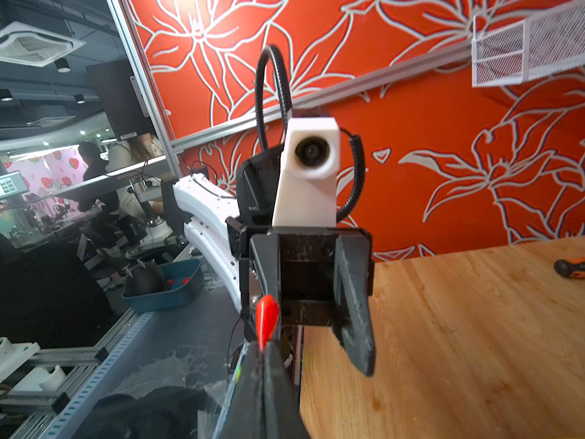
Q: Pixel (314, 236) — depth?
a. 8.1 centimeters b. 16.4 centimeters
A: b
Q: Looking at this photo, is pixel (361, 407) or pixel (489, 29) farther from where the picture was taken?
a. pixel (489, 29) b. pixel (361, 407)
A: a
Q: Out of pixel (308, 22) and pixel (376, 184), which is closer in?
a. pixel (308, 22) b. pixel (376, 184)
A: a
